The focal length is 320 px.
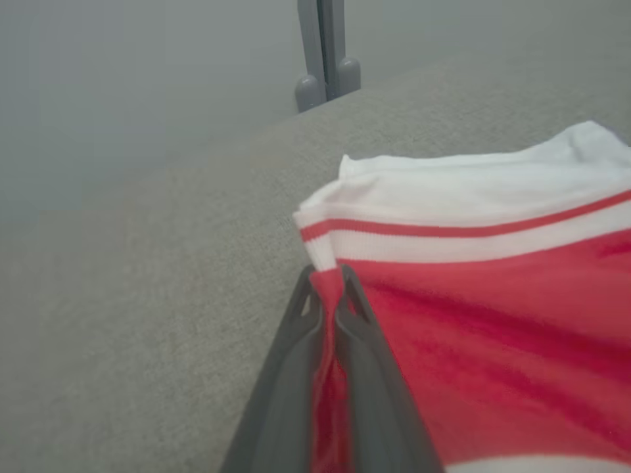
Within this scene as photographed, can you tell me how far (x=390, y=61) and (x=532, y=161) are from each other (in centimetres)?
44.4

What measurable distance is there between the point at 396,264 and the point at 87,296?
0.135 metres

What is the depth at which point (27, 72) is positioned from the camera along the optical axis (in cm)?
31.8

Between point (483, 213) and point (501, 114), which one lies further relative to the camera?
point (501, 114)

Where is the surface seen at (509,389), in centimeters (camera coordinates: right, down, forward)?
(6.2, 4.9, 9.9)

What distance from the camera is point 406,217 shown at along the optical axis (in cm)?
13.8

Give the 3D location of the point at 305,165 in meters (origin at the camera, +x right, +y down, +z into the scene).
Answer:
(-0.005, -0.040, 0.179)

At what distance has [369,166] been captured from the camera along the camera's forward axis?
0.163 m

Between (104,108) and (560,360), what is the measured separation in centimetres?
46.8

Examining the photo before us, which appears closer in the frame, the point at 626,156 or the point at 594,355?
the point at 594,355

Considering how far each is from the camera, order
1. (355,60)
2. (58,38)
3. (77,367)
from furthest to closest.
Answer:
1. (355,60)
2. (58,38)
3. (77,367)

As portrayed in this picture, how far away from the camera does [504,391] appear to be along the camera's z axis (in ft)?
0.323

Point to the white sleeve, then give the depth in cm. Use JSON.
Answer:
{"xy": [491, 178], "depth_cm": 14.4}

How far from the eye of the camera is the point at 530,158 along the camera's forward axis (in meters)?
0.156

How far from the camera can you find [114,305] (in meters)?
0.140

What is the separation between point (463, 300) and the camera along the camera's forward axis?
112 mm

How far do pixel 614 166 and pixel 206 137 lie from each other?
455mm

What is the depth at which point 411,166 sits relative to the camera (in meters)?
0.160
